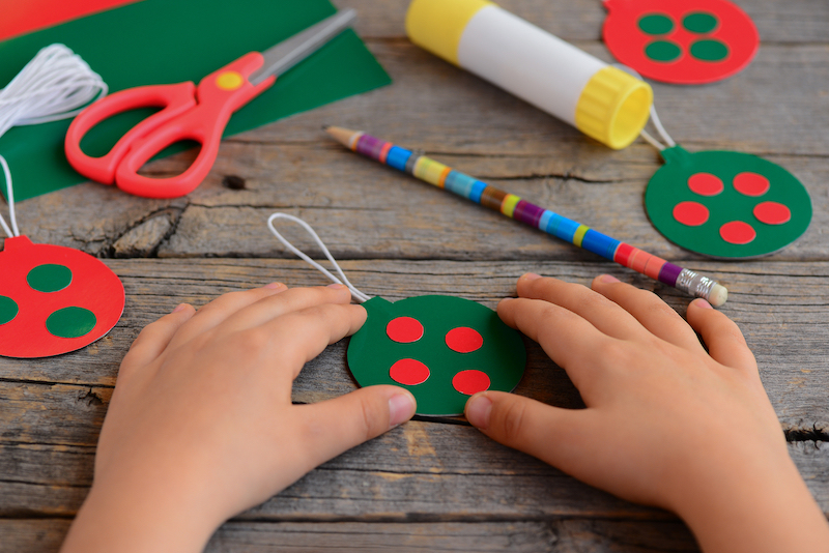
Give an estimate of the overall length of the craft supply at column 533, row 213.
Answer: approx. 0.163 meters
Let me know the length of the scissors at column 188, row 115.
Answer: approx. 0.125 meters
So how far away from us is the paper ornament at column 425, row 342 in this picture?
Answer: approx. 0.302 meters
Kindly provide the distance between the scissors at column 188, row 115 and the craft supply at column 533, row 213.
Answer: approx. 0.143 meters
